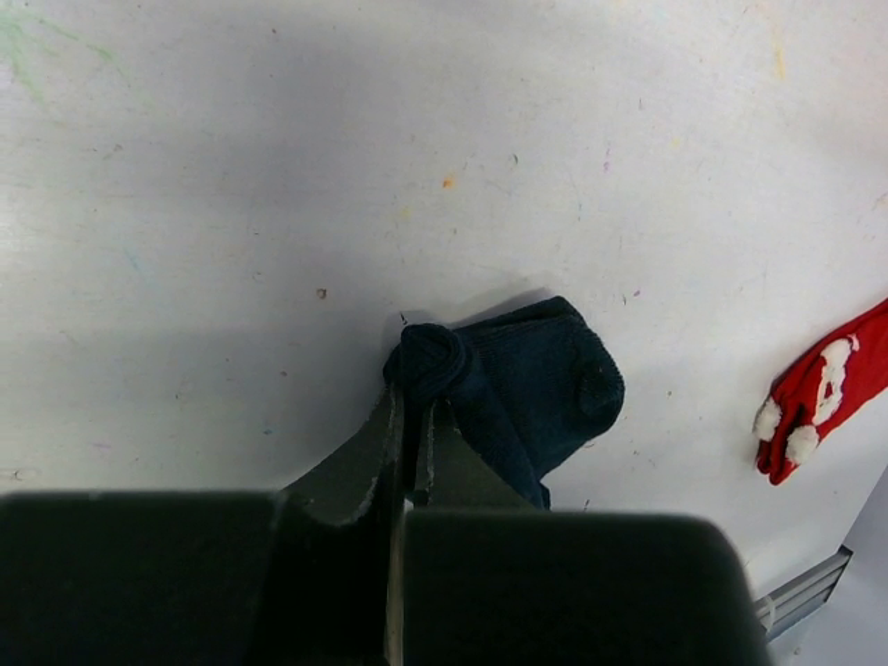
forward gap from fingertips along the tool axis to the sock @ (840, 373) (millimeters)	107
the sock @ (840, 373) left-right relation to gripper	right
